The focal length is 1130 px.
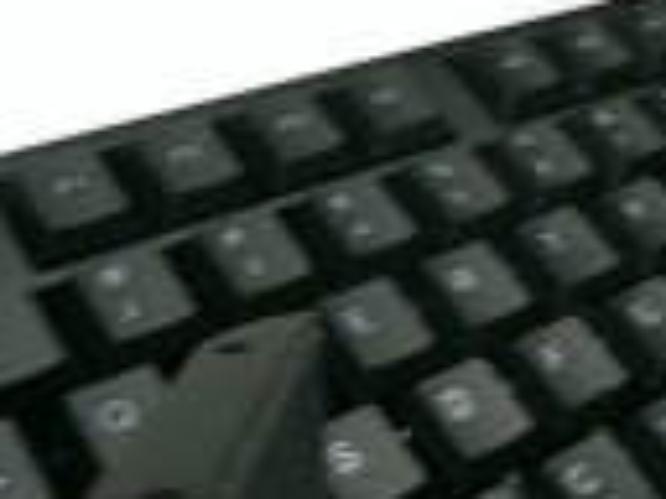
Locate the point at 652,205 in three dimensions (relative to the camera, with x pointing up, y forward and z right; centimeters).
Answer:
(0.8, 19.3, 5.6)

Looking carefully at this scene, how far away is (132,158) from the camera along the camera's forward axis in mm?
185

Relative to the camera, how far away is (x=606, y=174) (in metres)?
0.202

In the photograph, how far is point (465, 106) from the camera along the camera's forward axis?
20.9 cm

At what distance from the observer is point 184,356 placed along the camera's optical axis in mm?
166

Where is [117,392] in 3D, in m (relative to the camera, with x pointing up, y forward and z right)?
(-0.019, 0.155, -0.028)

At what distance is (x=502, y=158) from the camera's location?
198 millimetres

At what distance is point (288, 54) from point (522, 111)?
0.187 ft

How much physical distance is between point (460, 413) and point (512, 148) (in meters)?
0.058

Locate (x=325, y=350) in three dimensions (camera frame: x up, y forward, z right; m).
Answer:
(-0.015, 0.167, -0.001)

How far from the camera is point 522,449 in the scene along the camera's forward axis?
0.159m

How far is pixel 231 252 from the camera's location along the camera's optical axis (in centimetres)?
17.3

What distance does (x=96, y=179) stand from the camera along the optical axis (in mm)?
179

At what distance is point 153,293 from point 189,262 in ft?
0.035

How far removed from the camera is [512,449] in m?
0.158

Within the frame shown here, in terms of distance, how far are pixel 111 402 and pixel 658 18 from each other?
5.53 inches
